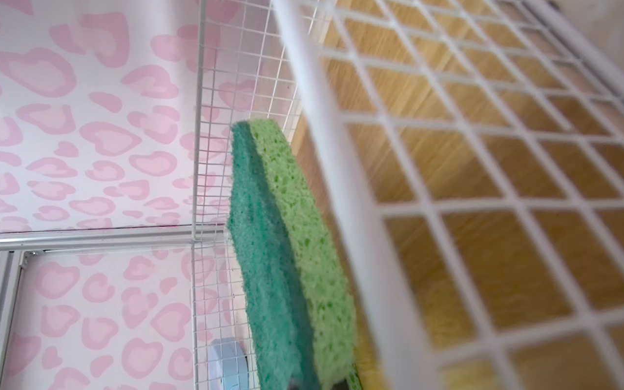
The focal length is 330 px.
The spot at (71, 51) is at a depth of 37 centimetres.
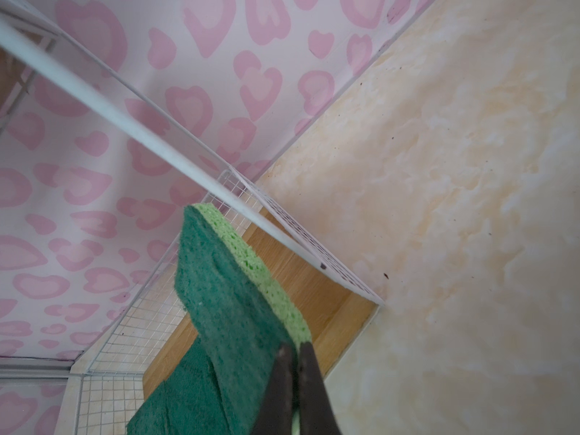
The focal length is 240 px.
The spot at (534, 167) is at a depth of 18 centimetres.
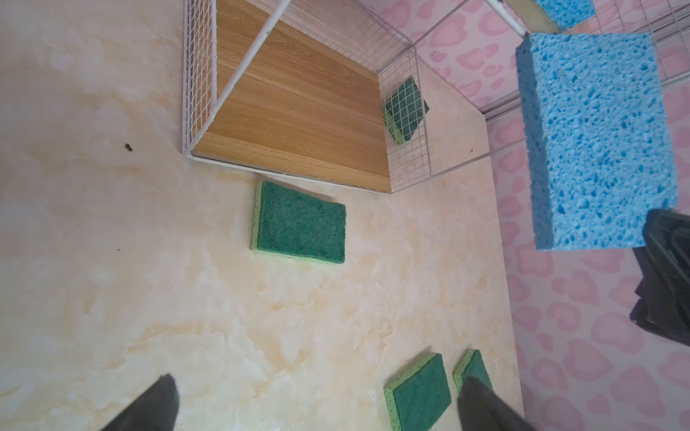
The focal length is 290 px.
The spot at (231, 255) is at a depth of 28 centimetres.
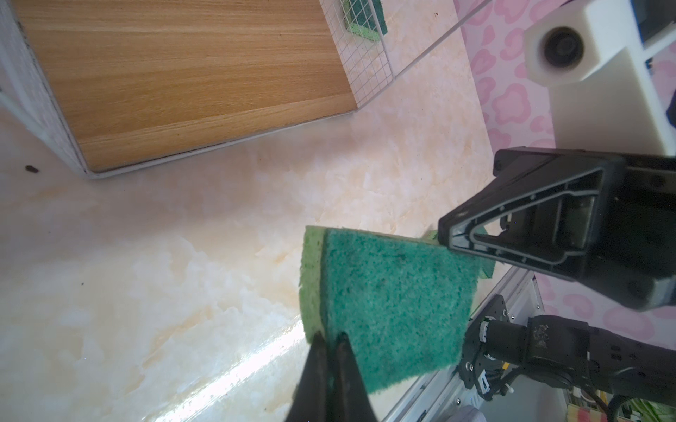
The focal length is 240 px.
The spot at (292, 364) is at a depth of 25 centimetres.
